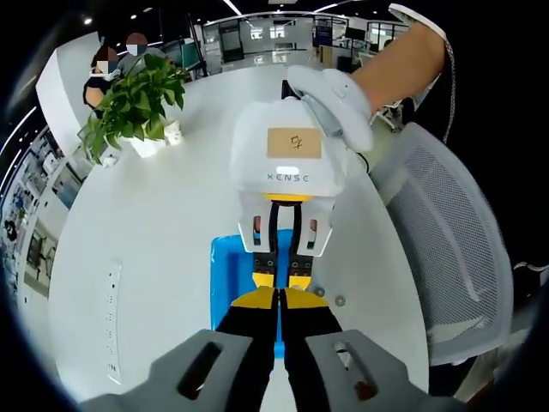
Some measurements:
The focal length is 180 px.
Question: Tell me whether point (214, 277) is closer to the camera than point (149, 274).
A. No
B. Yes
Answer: B.

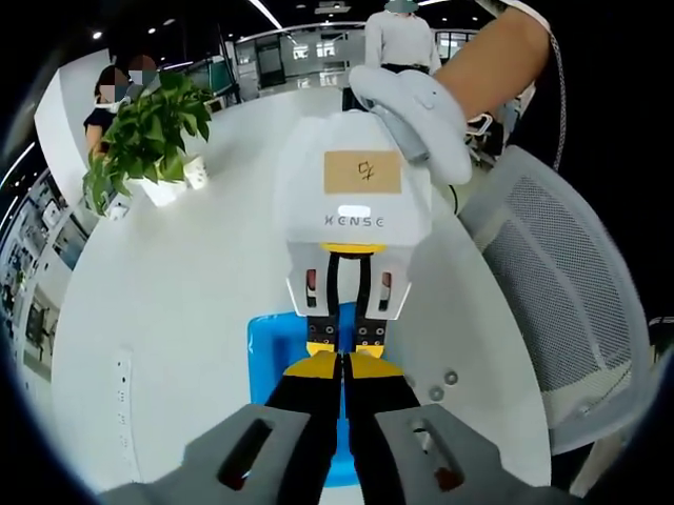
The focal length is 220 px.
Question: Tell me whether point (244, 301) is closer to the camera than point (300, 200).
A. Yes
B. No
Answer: B.

